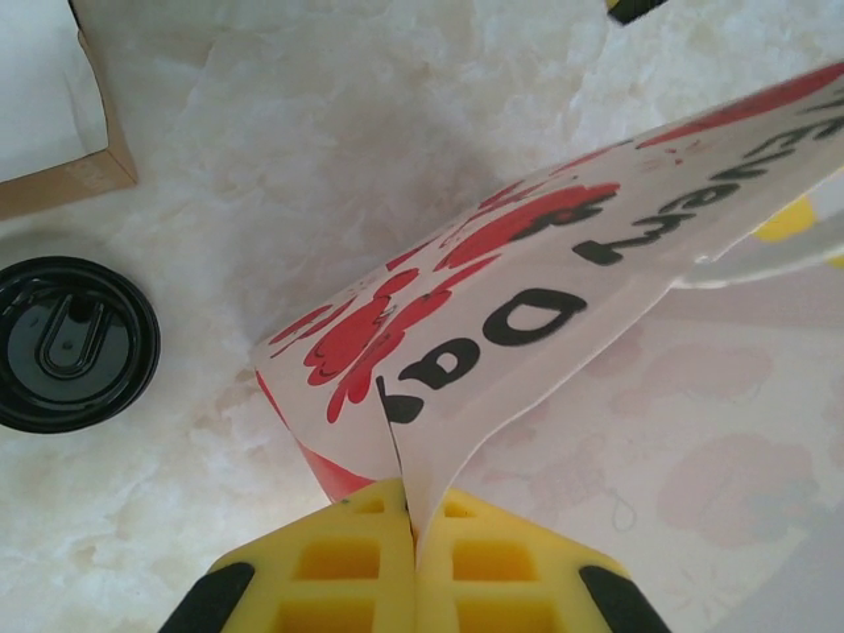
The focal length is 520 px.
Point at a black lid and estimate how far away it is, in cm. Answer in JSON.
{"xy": [81, 336], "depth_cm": 27.8}
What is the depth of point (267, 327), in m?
0.32
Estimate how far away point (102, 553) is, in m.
0.30
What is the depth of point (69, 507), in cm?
29.2
